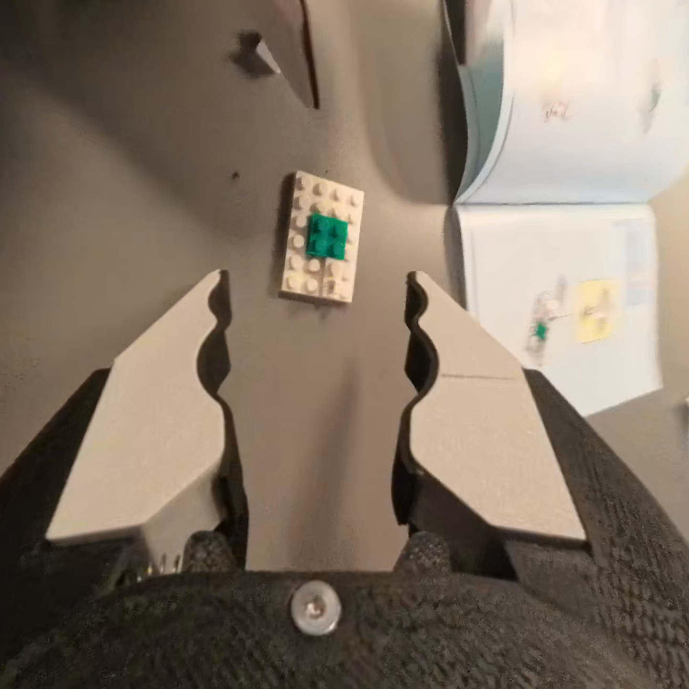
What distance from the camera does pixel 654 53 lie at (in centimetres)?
22.2

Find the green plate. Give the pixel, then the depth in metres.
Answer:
[327, 235], 0.170 metres

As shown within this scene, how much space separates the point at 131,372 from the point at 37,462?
0.079 ft

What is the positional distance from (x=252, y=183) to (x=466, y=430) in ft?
0.41

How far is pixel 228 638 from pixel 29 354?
117 mm

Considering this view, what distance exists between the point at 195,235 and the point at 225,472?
0.336 feet

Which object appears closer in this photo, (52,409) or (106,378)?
(106,378)

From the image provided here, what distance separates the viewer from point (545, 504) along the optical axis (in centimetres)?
7.0

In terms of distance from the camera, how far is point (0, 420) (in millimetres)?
123

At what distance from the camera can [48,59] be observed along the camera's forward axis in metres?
0.12

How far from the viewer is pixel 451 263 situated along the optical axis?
0.696 feet

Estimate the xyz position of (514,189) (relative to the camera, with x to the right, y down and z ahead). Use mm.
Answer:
(85, -79, 214)

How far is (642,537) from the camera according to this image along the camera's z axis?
66 mm

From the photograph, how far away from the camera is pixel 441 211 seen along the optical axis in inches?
8.15

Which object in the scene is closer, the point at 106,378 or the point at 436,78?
the point at 106,378

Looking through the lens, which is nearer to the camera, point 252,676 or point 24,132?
point 252,676

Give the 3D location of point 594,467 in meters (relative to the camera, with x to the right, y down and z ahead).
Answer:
(0.041, 0.020, 0.075)

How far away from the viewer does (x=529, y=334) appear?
24.0 centimetres
